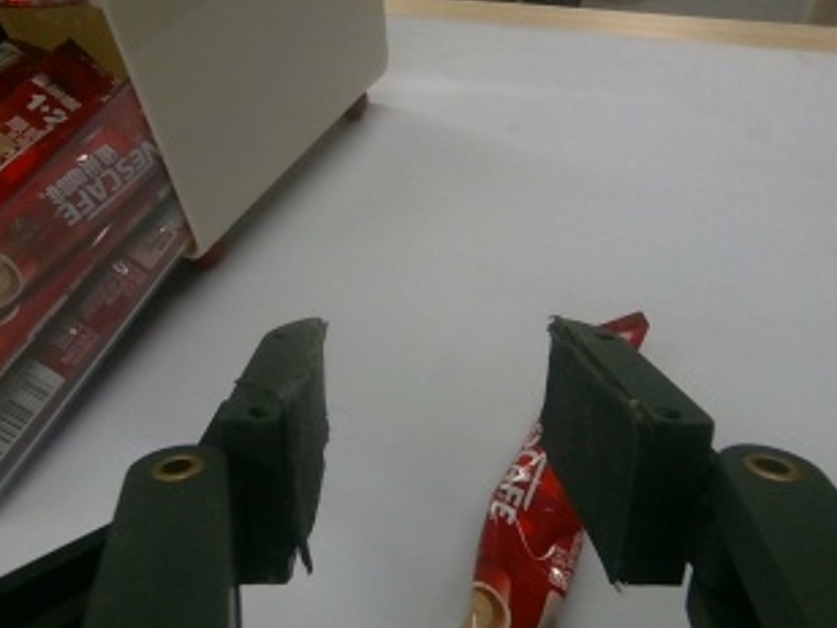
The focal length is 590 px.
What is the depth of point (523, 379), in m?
0.187
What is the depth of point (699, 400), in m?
0.177
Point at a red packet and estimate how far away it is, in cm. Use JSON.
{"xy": [533, 528], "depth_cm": 13.9}
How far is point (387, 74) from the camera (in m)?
0.339
